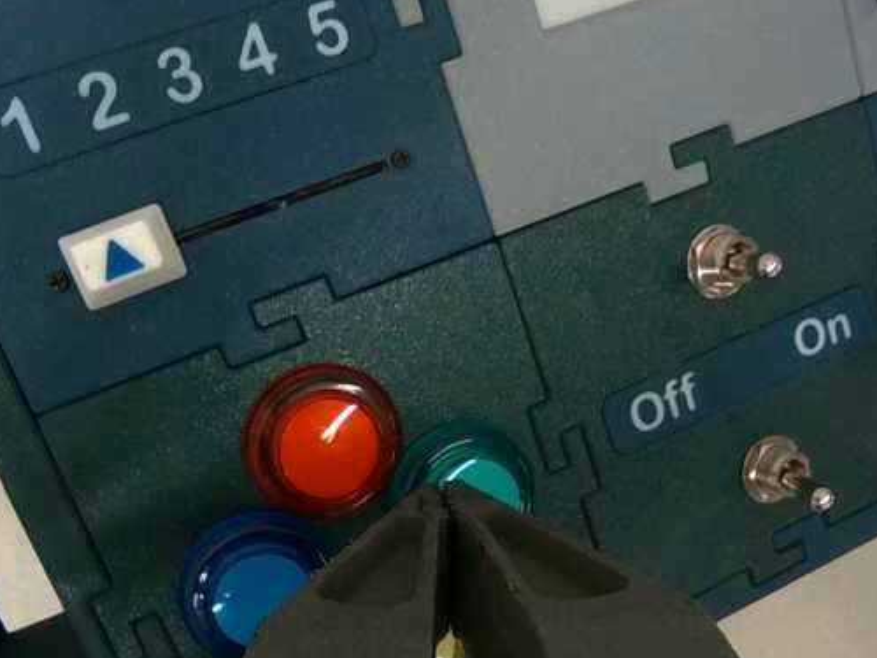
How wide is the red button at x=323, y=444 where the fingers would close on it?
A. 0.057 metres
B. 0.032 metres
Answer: B
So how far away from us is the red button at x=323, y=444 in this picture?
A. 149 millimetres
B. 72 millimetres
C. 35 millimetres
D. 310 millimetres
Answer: A
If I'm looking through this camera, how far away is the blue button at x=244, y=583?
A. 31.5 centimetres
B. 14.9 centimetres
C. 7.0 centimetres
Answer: B
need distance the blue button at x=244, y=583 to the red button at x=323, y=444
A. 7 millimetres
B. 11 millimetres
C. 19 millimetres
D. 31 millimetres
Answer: D
